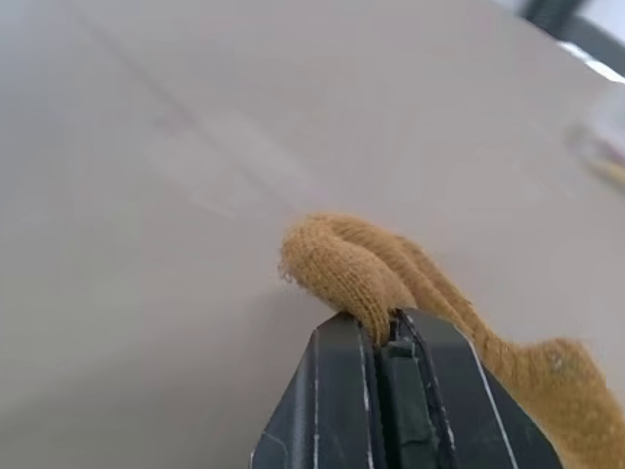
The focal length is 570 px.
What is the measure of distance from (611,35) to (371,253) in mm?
813

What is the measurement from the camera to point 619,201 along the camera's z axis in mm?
326

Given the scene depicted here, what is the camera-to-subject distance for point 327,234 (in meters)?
0.101

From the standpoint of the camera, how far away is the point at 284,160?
0.812ft

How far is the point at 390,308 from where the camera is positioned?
0.091 meters

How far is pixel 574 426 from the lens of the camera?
113mm

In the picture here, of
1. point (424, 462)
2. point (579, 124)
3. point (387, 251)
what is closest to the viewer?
point (424, 462)

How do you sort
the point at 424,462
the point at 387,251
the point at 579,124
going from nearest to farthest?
1. the point at 424,462
2. the point at 387,251
3. the point at 579,124

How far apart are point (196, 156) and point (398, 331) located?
16.3 centimetres

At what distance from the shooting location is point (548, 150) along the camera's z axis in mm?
344

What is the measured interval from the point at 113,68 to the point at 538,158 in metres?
0.233

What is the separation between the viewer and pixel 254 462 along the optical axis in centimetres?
6.2

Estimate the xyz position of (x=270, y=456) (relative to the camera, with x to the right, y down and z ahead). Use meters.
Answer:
(-0.005, 0.025, 0.062)

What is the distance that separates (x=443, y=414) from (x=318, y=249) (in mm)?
40

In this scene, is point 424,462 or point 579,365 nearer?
point 424,462

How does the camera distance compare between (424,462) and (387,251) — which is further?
(387,251)

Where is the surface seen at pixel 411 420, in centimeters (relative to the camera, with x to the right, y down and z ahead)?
(1.1, 2.1, 6.4)

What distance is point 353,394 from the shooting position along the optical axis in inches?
2.67

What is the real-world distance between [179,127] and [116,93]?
0.031 m

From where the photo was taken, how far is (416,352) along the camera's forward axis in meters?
0.075

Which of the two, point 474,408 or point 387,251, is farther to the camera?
point 387,251

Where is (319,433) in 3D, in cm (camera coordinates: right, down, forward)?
(0.1, 2.2, 6.2)

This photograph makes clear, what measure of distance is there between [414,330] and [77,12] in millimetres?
267
